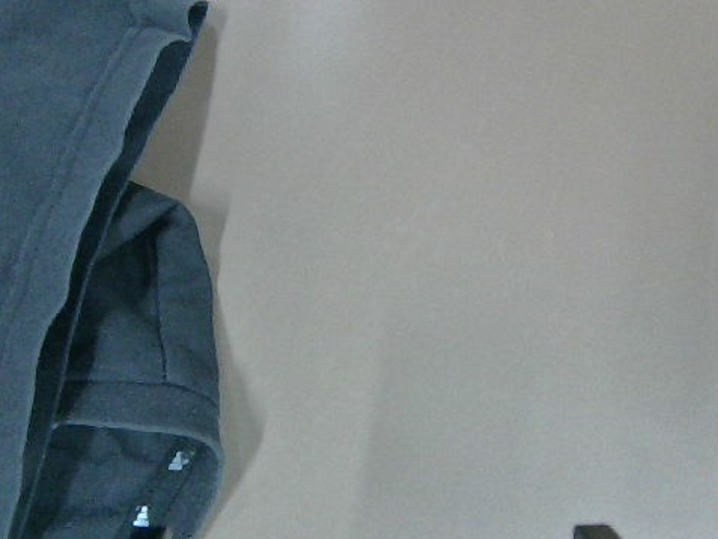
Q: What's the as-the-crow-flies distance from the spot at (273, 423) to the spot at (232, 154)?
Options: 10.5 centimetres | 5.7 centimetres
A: 10.5 centimetres
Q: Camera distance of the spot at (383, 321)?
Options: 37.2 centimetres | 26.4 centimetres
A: 26.4 centimetres
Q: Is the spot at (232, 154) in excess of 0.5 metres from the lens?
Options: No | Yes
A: No
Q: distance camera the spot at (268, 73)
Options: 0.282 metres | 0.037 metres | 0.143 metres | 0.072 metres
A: 0.282 metres
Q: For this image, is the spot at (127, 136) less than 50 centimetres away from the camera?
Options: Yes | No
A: Yes
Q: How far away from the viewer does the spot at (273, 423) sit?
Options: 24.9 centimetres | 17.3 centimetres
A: 24.9 centimetres
